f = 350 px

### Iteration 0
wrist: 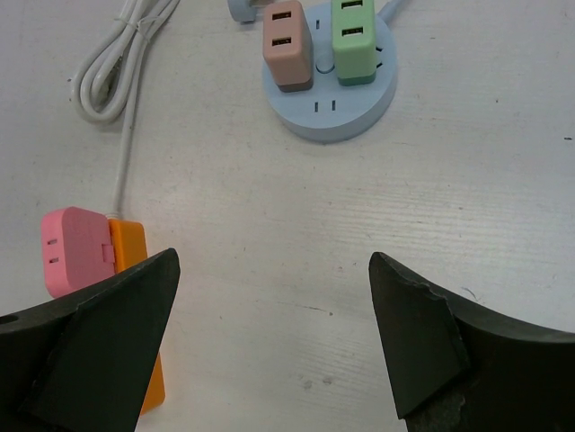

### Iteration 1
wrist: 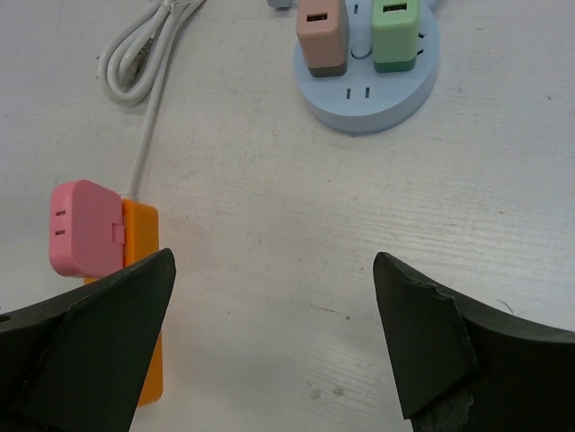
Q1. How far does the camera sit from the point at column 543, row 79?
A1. 22.9 centimetres

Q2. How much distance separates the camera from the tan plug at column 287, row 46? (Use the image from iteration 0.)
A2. 21.8 centimetres

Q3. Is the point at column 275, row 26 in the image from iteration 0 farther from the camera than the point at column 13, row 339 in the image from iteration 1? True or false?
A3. True

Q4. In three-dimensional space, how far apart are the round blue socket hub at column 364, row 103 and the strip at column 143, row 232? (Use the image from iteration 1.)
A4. 19.6 centimetres

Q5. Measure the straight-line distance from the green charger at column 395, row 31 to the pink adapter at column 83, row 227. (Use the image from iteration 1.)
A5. 22.6 centimetres

